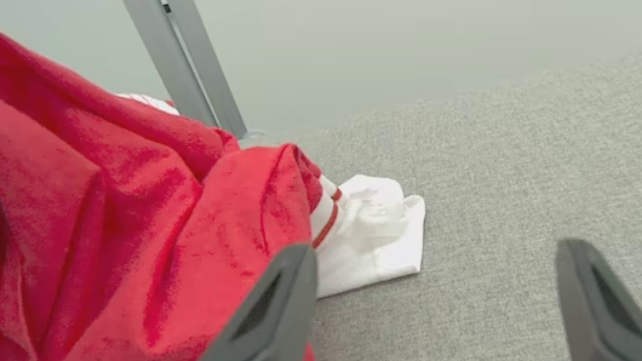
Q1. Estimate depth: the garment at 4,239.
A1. 199 mm

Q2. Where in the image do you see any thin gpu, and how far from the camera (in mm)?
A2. I can't spot any thin gpu.

